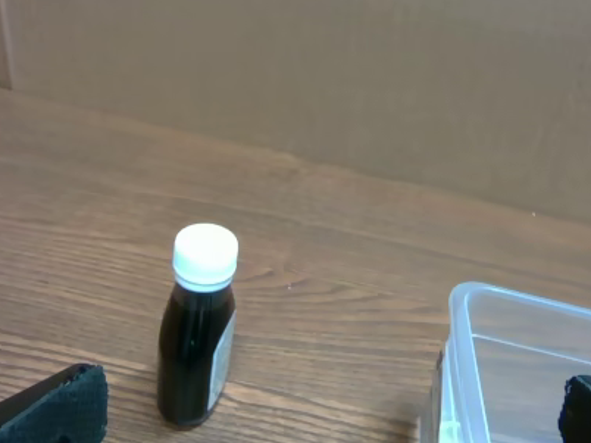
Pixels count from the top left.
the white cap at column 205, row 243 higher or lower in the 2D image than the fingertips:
Higher.
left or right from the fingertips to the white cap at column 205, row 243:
Left.
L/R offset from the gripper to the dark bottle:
Left by 6.3 cm.
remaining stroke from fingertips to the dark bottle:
11.3 cm.
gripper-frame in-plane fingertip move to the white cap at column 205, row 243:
Left by 5.9 cm, then down by 3.4 cm.
